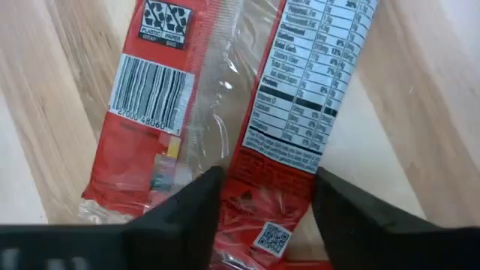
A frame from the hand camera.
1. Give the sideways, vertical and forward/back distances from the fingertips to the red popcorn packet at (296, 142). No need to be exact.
1 centimeter to the right, 2 centimeters up and 1 centimeter back from the fingertips.
